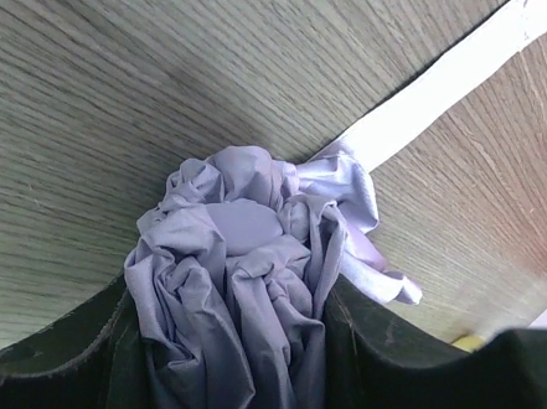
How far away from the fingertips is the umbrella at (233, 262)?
about 44 mm
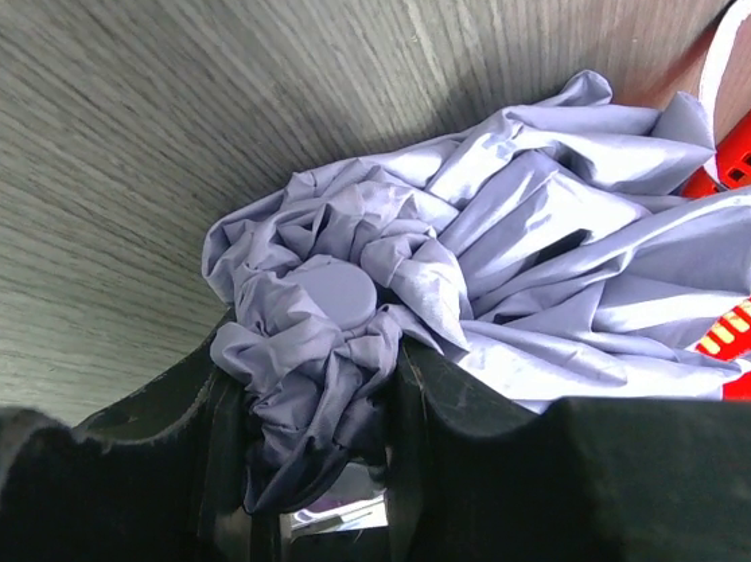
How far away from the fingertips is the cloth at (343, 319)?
about 46 mm
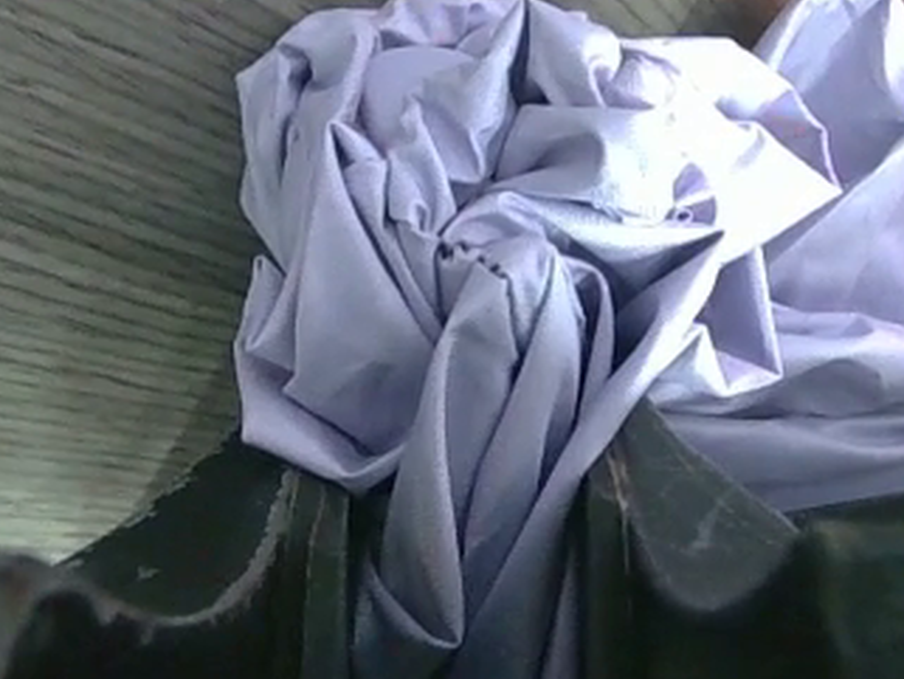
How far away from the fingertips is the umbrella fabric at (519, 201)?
about 46 mm
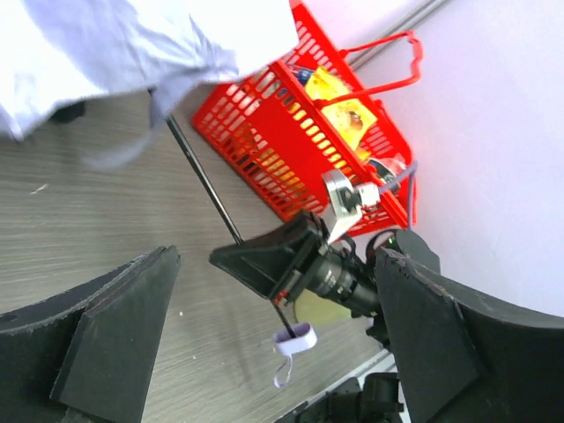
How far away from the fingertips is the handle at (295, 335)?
about 314 mm
